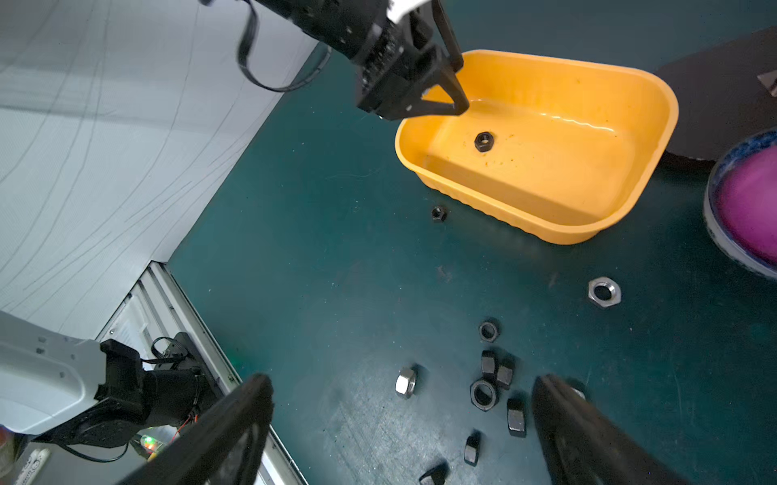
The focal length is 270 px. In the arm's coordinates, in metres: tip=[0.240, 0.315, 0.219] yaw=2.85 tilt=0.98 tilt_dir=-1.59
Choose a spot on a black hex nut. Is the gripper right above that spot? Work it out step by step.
Black hex nut: pixel (487, 357)
Spot straight below the gripper: (474, 387)
Offset right in the image ≈ 0.016 m
Offset up in the image ≈ 0.025 m
Image right, in the arm's axes = (cos(yaw), sin(yaw)) = (cos(2.85), sin(2.85)) = (-0.958, 0.287)
Image up, in the arm's axes = (-sin(yaw), cos(yaw)) = (-0.287, -0.958)
Move = offset right · image right + offset up · image up = 0.016 · (-0.958, 0.287) + 0.025 · (-0.287, -0.958) = (-0.023, -0.019) m
New position = tip + move = (0.240, 0.315) + (-0.023, -0.019) = (0.217, 0.296) m
Distance to move = √((-0.023)² + (-0.019)²) = 0.030 m
Lined up (within 0.02 m)? 0.030 ≥ 0.02, so no
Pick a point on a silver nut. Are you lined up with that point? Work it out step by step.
Silver nut: pixel (611, 298)
Spot straight below the gripper: (474, 387)
Offset right in the image ≈ 0.130 m
Offset up in the image ≈ 0.069 m
Image right, in the arm's axes = (cos(yaw), sin(yaw)) = (cos(2.85), sin(2.85)) = (-0.958, 0.287)
Image up, in the arm's axes = (-sin(yaw), cos(yaw)) = (-0.287, -0.958)
Move = offset right · image right + offset up · image up = 0.130 · (-0.958, 0.287) + 0.069 · (-0.287, -0.958) = (-0.144, -0.029) m
New position = tip + move = (0.240, 0.315) + (-0.144, -0.029) = (0.096, 0.286) m
Distance to move = √((-0.144)² + (-0.029)²) = 0.147 m
Lined up (within 0.02 m)? 0.147 ≥ 0.02, so no
